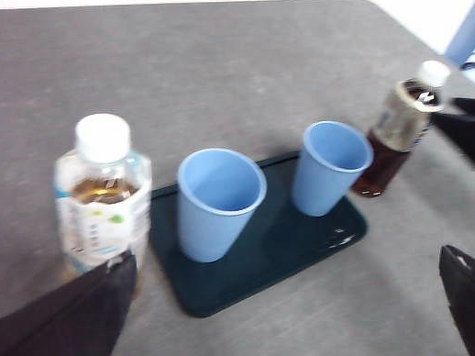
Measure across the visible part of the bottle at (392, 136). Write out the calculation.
Actual span ≈ 21.3 cm
Edge pixels: (356, 192), (441, 62)
Span in the image = √((441 − 356)² + (192 − 62)²) = 155 px
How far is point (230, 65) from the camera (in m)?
0.73
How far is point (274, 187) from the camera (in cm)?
56.0
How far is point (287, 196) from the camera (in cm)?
55.5
